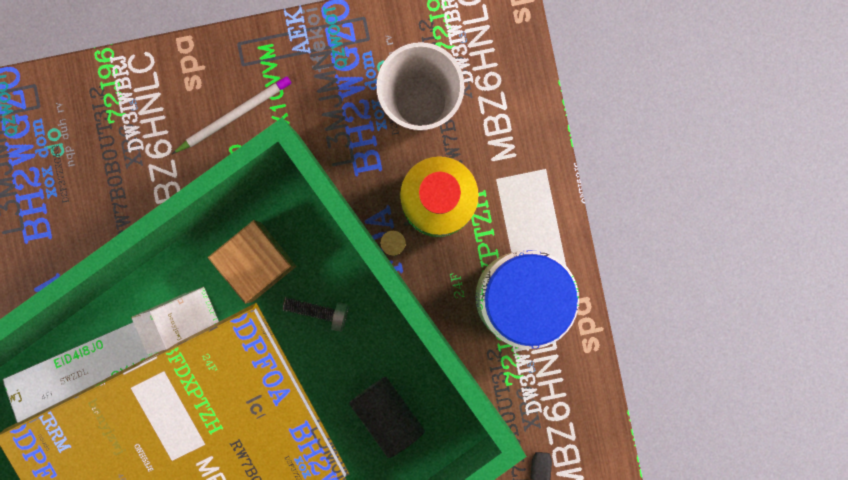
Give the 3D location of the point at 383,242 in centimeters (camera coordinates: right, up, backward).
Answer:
(-3.3, -0.2, -103.6)

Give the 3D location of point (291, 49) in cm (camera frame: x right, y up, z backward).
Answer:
(-10.8, 15.5, -104.2)

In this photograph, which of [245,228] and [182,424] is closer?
[182,424]

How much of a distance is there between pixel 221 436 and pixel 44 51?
114.1cm

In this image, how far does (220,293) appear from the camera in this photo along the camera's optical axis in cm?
103.4

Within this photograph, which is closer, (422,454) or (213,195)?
(213,195)

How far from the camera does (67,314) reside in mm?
1013

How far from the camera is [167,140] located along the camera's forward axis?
104.0 cm

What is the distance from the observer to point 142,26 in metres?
1.895

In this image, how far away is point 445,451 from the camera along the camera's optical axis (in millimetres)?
1031

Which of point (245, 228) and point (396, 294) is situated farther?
point (245, 228)

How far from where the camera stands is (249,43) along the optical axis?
1042 millimetres

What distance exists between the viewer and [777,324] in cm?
188.4

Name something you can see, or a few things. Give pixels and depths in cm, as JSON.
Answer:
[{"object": "cup", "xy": [420, 86], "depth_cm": 103.7}, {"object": "jar", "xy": [527, 298], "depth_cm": 92.5}]

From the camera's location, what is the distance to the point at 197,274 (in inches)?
40.74

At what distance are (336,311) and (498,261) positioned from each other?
0.147 meters

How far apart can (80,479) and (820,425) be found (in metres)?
1.269
